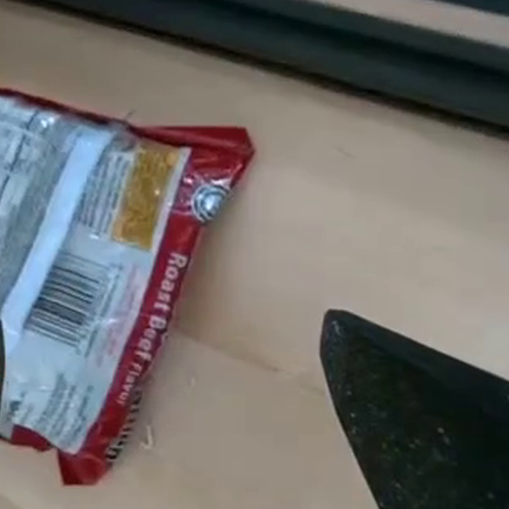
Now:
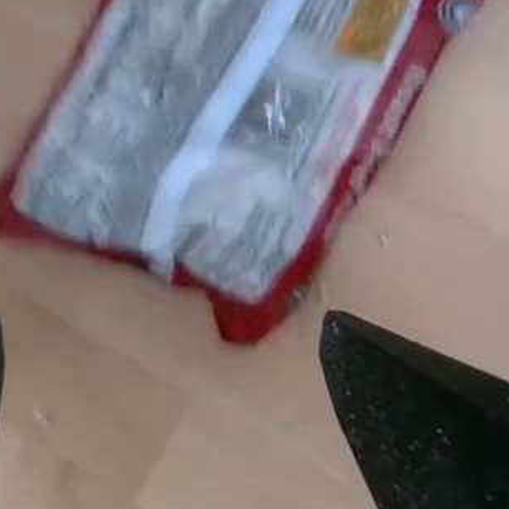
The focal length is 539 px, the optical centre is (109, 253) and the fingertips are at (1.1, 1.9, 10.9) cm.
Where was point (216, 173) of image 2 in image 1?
[23, 352]
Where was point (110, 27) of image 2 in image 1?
out of view
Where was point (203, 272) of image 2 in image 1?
[34, 432]
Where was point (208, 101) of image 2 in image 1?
[13, 291]
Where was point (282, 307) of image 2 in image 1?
[106, 458]
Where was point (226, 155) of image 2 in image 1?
[29, 337]
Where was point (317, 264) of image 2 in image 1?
[124, 421]
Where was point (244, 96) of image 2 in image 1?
[40, 286]
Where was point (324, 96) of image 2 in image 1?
[105, 282]
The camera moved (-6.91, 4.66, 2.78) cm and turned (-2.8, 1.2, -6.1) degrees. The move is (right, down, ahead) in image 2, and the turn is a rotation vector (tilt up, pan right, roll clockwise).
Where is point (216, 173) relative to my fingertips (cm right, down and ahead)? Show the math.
In image 1: (23, 352)
Lens distortion: small
Without the rotation = (23, 352) rotated by (2.8, -1.2, 6.1) degrees = (3, 315)
Shift in x = 3 − 216 = -213 px
Pixels from centre = 3 − 109 = -106 px
Depth = (focal length × move right − pixels from centre × move ahead) / shift = (539 × (-6.91) − (-106) × 2.78) / (-213) = (-3724.49 − (-294.68)) / (-213) = -3429.81 / (-213) = 16.1 cm
Right of the camera = (x − centre x) × depth / focal length = (216 − 109) × 16.1 / 539 = 3.2 cm
Down from the camera = (y − centre y) × depth / focal length = (173 − 253) × 16.1 / 539 = -2.4 cm
From the fingertips = (right, down, depth) − fingertips = (3.2, -2.4, 16.1) − (1.1, 1.9, 10.9) = (2.1, -4.3, 5.2) cm
Would the fingertips close on that exact spot? no
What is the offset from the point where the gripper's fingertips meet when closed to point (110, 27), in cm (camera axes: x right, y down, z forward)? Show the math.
In image 1: out of view, so can't triangulate
Estimated depth ≈ 17.9 cm
Right of the camera = (x − centre x) × depth / focal length = (110 − 109) × 17.9 / 539 = 0.0 cm
Down from the camera = (y − centre y) × depth / focal length = (27 − 253) × 17.9 / 539 = -7.5 cm
From the fingertips = (right, down, depth) − fingertips = (0.0, -7.5, 17.9) − (1.1, 1.9, 10.9) = (-1.1, -9.4, 7.0) cm
Would the fingertips close on that exact spot? no
